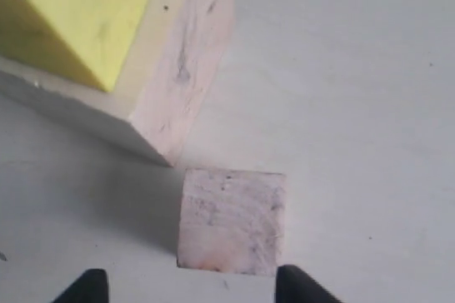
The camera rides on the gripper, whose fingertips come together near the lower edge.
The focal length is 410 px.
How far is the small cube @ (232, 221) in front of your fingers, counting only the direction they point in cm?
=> 3.9
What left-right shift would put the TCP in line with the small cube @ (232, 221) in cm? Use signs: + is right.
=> +1.6
